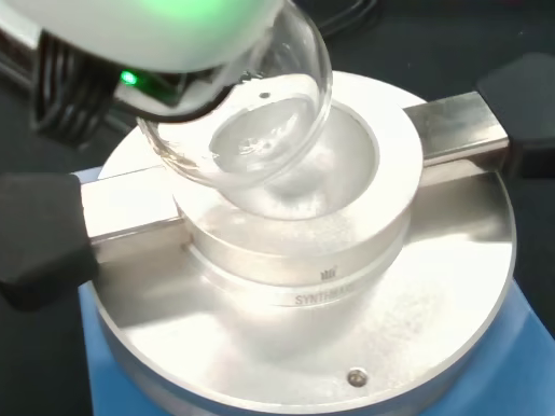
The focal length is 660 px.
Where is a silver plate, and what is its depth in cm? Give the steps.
Pixel: (259, 374)
Edge pixels: (134, 380), (512, 268)
Span in pixels = sqrt((512 - 134)^2 + (380 - 268)^2) = 394 px
True span: about 12.3 cm
Distance = focal length * true span / span in pixels = 660 * 12.3 / 394 = 20.6 cm
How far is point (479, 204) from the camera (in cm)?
21.5
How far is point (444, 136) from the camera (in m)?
0.204
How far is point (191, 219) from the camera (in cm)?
19.2
